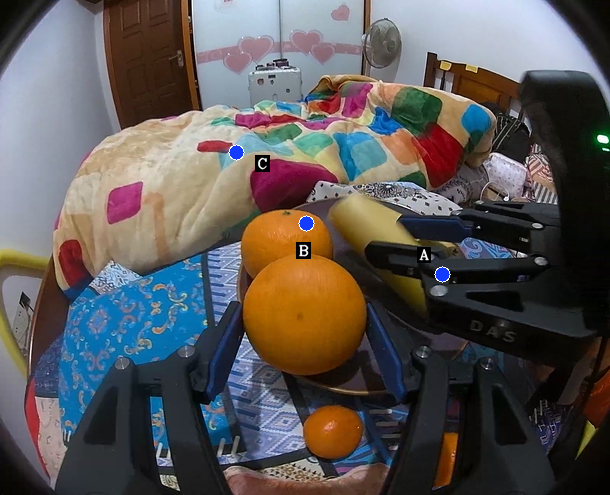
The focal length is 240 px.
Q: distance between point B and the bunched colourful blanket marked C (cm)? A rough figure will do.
31 cm.
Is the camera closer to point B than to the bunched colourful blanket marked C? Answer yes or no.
Yes.
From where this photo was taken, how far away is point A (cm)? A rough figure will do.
9 cm.
